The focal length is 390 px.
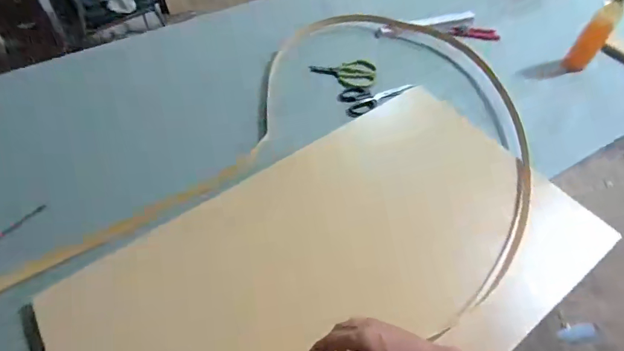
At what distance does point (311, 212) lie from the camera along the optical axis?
27.28 inches

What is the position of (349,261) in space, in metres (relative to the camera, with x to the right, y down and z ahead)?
(0.066, 0.151, 0.677)

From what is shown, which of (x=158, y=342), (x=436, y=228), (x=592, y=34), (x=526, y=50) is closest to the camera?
(x=158, y=342)

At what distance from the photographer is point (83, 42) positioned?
1.95 m

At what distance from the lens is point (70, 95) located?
3.986 feet

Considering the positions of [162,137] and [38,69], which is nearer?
[38,69]

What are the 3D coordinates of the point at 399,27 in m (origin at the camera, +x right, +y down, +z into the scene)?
(0.245, -0.416, 1.081)

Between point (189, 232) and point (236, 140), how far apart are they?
121.4 cm

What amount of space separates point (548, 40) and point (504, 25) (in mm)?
159

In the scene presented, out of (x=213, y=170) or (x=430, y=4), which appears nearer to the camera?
(x=430, y=4)

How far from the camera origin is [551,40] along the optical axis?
130.8cm

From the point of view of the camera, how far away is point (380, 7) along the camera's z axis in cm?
162.9

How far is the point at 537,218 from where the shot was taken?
0.75 m

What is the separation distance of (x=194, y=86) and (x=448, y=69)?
1063 mm

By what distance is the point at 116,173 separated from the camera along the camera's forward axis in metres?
1.35

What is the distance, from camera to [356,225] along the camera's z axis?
68.8 cm

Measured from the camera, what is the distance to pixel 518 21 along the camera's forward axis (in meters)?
1.35

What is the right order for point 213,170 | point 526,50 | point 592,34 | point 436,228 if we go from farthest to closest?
point 213,170
point 526,50
point 592,34
point 436,228

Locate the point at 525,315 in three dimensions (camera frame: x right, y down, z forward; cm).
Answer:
(39.9, 26.0, 71.8)

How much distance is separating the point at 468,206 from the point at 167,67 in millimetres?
1324

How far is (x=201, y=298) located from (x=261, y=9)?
1403mm

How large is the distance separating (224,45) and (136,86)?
420mm

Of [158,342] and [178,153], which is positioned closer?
[158,342]
